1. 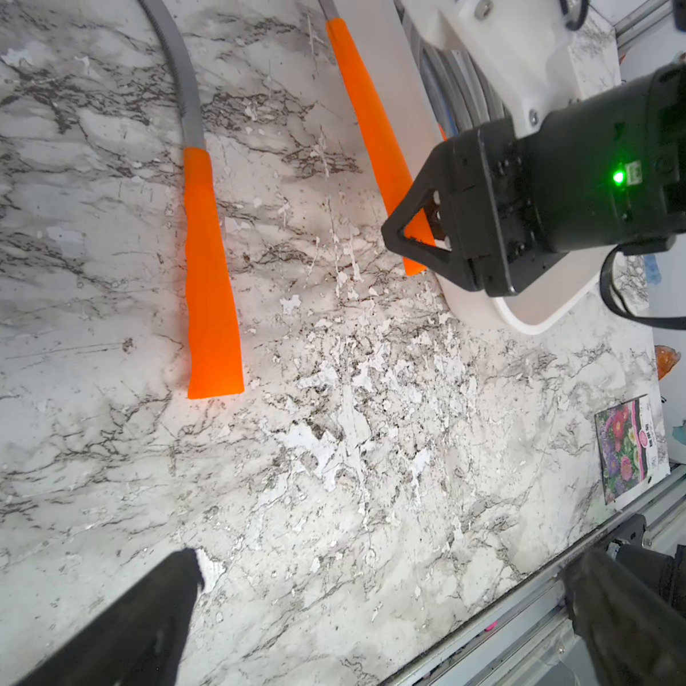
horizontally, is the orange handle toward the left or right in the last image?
Left
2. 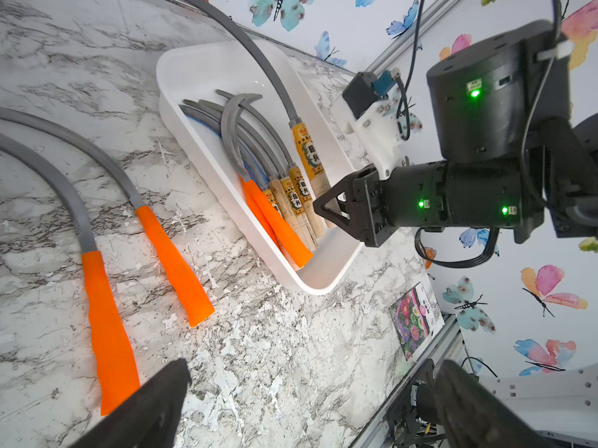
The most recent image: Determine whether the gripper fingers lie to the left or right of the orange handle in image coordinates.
Right
